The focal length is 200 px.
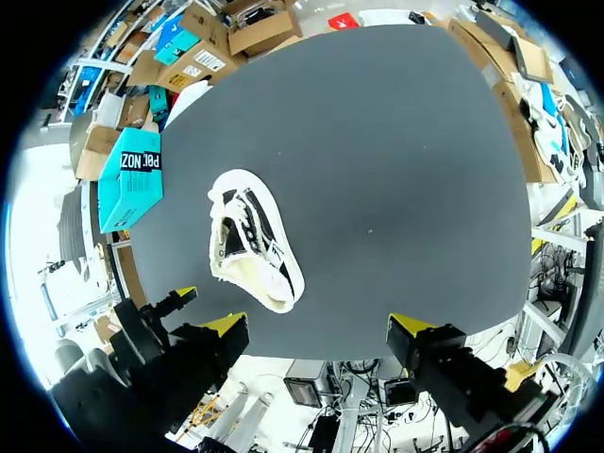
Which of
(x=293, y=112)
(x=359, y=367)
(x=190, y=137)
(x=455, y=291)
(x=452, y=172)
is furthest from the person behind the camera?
(x=359, y=367)

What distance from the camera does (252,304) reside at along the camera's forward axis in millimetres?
392

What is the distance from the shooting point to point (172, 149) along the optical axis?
0.404m

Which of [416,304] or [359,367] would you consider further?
[359,367]

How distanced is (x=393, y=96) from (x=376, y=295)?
346 mm

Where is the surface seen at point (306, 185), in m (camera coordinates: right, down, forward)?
(-0.014, -0.092, 0.320)

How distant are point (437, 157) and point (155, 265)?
0.792 metres

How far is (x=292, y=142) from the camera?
0.314m

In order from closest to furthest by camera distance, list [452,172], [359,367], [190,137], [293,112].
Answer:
[452,172], [293,112], [190,137], [359,367]

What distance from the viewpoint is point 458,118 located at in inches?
8.91

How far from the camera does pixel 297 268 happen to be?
34.3 centimetres

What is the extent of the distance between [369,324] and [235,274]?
24.8cm

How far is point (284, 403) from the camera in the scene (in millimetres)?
1529

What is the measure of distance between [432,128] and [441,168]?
7.0 cm

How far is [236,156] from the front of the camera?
0.348m

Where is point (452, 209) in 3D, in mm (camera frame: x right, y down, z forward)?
(220, -51, 259)

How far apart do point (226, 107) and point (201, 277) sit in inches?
16.13

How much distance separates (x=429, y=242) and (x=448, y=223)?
4.5 cm

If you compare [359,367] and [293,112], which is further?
[359,367]

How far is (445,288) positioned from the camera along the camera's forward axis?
0.279 meters

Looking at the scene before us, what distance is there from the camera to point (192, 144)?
379 mm

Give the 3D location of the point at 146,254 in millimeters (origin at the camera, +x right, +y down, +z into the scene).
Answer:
(-586, 47, 507)

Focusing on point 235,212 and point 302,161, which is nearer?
point 235,212
